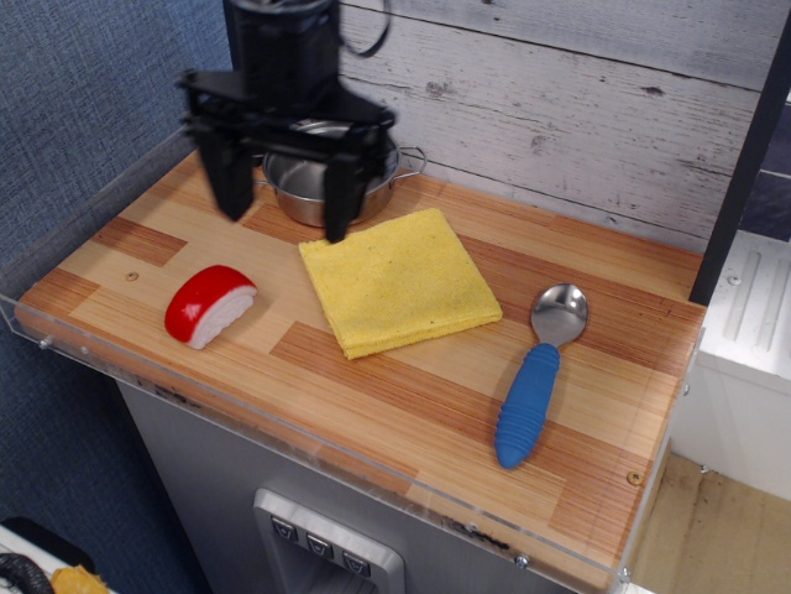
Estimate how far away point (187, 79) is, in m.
0.332
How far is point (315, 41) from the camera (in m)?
0.310
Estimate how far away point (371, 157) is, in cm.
32.5
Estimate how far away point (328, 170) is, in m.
0.325
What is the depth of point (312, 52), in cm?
30.8
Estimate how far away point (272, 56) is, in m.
0.301
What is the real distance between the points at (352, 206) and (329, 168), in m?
0.021
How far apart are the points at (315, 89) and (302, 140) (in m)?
0.023
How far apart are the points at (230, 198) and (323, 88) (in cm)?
6.9
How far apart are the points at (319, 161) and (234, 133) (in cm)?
4.1
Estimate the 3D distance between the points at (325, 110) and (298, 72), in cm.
2.1
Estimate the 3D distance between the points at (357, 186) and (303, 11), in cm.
7.7
